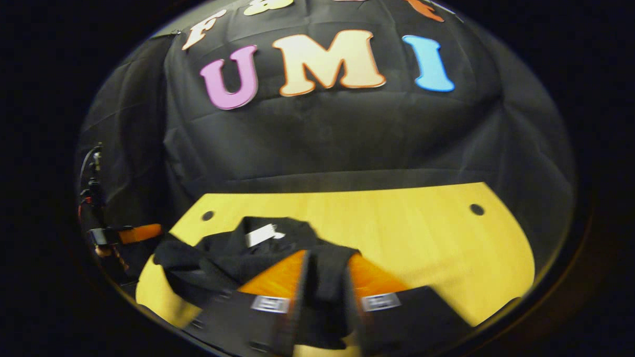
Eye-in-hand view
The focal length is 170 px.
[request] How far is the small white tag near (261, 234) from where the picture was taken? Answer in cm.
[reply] Estimated at 38.0 cm.
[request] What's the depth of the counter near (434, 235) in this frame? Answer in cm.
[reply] Somewhere near 28.7 cm.
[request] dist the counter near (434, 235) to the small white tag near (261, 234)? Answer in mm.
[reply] I'd say 397 mm.
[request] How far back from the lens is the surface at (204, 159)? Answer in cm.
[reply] Depth: 74.5 cm.
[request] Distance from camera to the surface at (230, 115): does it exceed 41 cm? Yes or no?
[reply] yes
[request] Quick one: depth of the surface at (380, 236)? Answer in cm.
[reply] Its depth is about 32.4 cm.
